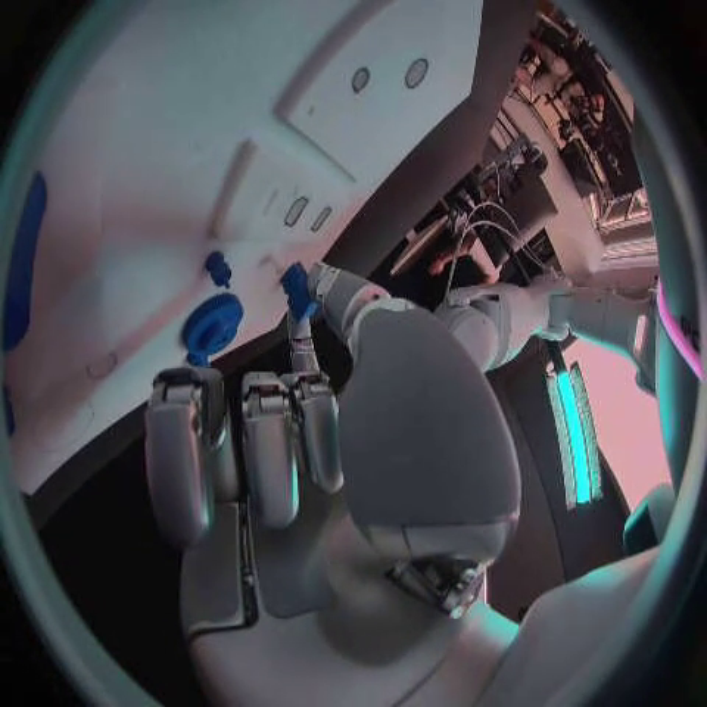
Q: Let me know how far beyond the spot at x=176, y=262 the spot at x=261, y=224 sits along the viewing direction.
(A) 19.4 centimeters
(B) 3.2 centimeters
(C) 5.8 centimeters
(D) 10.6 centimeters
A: (B) 3.2 centimeters
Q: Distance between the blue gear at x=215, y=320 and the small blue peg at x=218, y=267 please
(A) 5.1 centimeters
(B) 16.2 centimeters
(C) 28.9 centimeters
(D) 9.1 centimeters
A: (A) 5.1 centimeters
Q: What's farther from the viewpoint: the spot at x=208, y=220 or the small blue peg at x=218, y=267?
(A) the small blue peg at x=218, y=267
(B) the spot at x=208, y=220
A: (A) the small blue peg at x=218, y=267
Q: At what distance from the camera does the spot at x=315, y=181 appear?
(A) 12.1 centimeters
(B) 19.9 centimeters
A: (A) 12.1 centimeters
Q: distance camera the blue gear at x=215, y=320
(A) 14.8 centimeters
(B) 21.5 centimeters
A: (A) 14.8 centimeters
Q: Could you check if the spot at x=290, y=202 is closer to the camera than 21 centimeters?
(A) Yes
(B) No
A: (A) Yes
